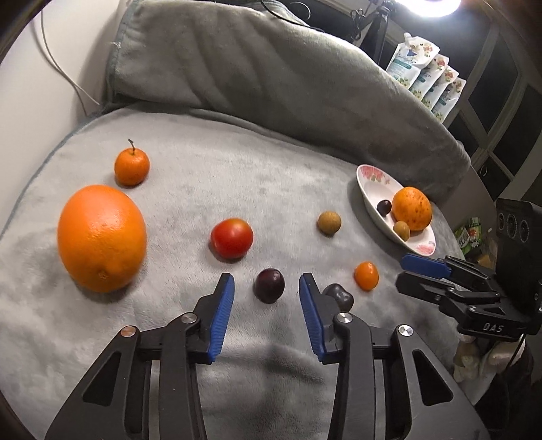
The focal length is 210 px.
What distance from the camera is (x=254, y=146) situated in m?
0.277

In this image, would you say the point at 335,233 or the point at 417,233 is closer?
the point at 335,233

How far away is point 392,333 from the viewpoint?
0.068 metres

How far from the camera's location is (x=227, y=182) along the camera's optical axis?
0.214 meters

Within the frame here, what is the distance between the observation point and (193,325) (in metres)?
0.072

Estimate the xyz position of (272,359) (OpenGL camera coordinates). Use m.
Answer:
(0.004, -0.089, -0.117)

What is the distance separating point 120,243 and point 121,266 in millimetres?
13

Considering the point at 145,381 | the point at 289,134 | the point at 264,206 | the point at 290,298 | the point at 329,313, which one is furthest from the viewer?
the point at 289,134

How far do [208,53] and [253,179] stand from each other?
20.5cm

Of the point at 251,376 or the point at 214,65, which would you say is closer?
the point at 251,376

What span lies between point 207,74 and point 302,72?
0.139m

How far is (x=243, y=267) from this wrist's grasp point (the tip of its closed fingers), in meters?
0.035

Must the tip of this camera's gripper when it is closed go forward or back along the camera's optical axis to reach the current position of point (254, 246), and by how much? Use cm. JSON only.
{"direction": "forward", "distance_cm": 4.6}

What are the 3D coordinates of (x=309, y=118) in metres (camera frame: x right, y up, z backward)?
(0.068, 0.169, -0.296)

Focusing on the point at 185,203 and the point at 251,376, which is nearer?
the point at 251,376

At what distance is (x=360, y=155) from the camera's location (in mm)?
355

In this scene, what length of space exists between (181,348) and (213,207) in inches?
5.58

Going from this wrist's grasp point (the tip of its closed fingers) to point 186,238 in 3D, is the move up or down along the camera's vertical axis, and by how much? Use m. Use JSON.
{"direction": "up", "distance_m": 0.024}

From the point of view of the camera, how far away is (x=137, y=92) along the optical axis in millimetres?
214

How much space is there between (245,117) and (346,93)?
0.546 ft

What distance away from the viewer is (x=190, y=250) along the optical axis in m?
0.152

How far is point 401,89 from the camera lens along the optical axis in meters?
0.251

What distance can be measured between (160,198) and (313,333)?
6.50 inches

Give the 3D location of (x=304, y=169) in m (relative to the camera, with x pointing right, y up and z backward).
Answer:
(0.053, 0.079, -0.286)

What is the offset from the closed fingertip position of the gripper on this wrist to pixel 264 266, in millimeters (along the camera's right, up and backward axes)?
(-2, 1, -36)

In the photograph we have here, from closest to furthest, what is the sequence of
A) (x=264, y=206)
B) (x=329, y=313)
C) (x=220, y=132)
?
1. (x=329, y=313)
2. (x=264, y=206)
3. (x=220, y=132)

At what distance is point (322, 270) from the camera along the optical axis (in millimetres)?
183
